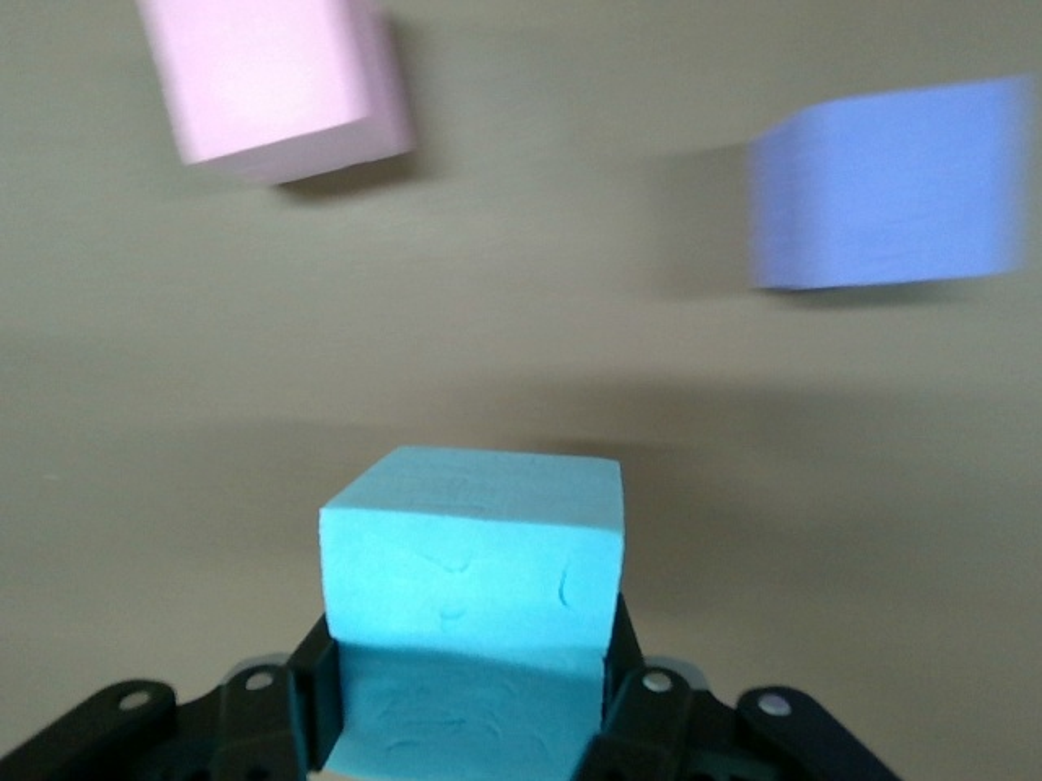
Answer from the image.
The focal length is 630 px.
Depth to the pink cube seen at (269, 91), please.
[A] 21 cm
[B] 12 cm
[A] 21 cm
